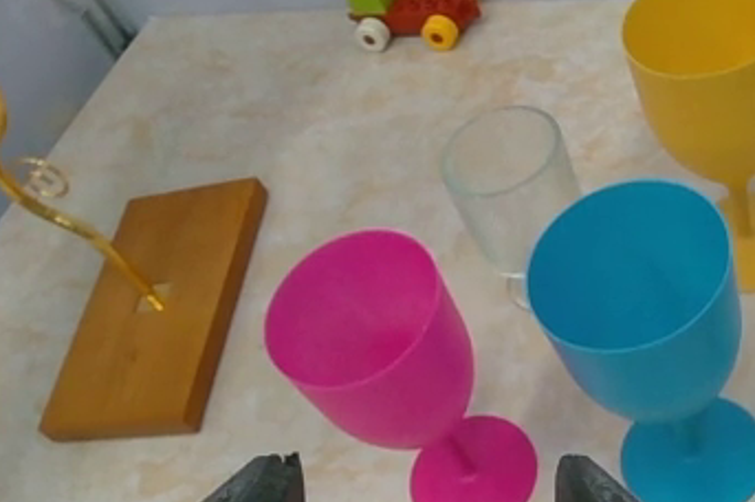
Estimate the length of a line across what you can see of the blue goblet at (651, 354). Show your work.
True size ≈ 6.9 cm
Edges: (567, 369), (739, 339)
Size in the image = √((739 - 567)² + (369 - 339)²) = 175 px
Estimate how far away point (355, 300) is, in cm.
45.1
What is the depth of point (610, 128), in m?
0.653
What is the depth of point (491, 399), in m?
0.560
